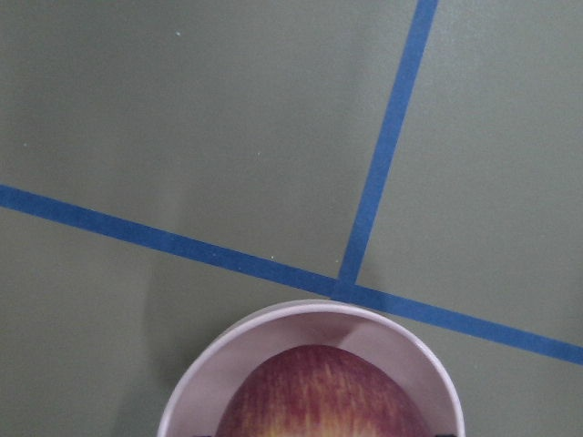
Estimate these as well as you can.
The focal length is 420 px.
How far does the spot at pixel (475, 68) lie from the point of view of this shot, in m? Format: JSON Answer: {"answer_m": 0.214}
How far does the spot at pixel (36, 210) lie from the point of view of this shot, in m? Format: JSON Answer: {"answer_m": 0.197}
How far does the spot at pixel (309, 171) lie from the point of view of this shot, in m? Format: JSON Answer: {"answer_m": 0.210}
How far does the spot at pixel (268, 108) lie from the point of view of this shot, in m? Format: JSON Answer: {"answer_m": 0.205}
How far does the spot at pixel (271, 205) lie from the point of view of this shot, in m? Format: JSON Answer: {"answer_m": 0.209}
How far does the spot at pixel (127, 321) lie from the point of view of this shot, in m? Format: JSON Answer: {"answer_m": 0.207}
